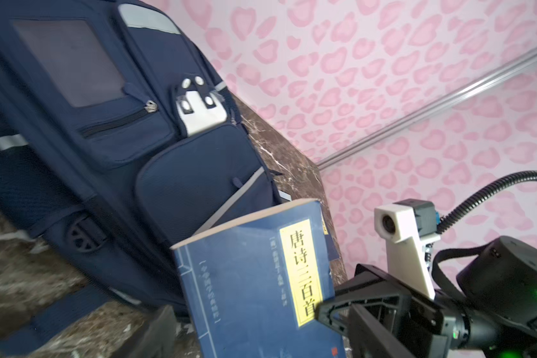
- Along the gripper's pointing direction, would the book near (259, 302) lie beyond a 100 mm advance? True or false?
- False
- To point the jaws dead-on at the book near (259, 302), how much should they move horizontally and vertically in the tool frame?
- Right 2 mm, down 77 mm
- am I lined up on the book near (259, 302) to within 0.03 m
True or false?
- False
